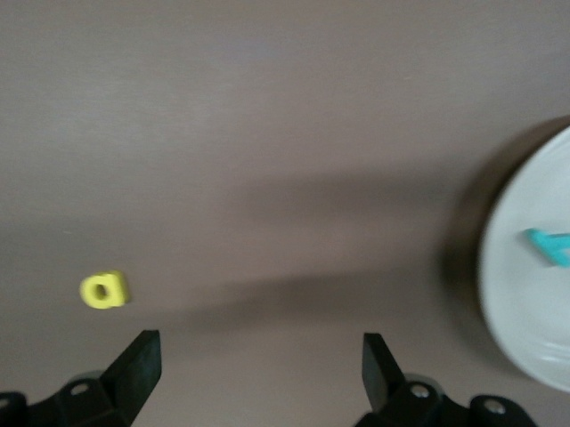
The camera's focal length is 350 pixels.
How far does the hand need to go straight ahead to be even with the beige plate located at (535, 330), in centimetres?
7.5 cm
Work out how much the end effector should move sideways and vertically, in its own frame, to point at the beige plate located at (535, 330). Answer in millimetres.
189 mm right, then 32 mm down
